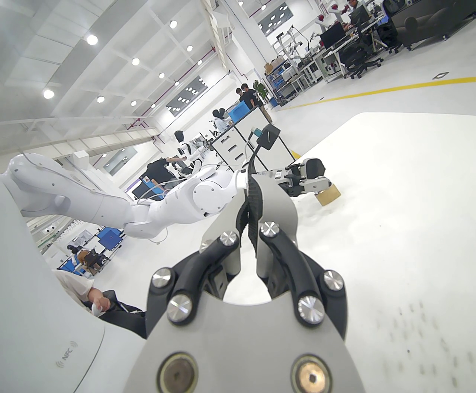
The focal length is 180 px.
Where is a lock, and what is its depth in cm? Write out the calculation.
Position in the image: (329, 193)
Opposite edges: (319, 201), (337, 189)
Size in pixels = √((337 - 319)² + (201 - 189)²) = 22 px
Actual size ≈ 4.4 cm
Depth = focal length · actual size / size in pixels = 180 · 4.4 / 22 = 36.0 cm
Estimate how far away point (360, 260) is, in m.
0.238
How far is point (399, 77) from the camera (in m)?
2.245
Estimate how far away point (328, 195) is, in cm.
36.7
